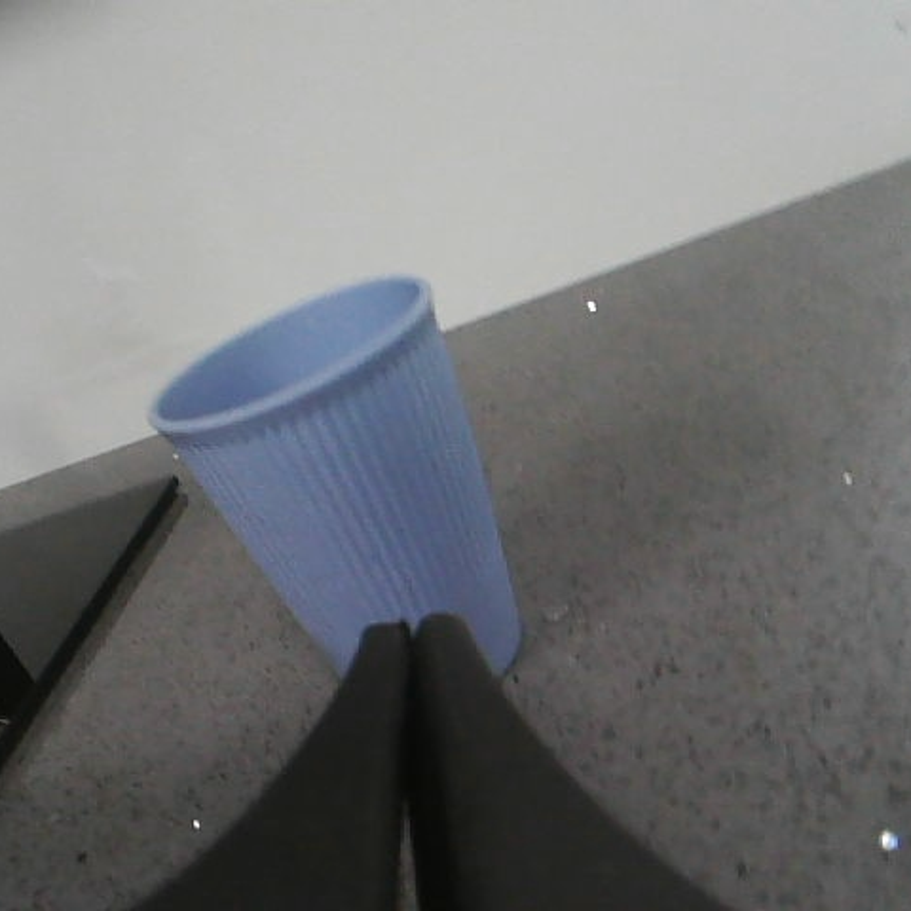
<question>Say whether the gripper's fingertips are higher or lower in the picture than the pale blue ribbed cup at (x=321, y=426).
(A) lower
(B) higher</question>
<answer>(A)</answer>
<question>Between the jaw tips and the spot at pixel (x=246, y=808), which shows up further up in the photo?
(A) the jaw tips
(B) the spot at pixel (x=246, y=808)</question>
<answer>(A)</answer>
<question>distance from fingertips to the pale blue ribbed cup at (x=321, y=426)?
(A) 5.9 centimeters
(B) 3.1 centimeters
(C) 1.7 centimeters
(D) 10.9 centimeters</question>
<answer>(D)</answer>
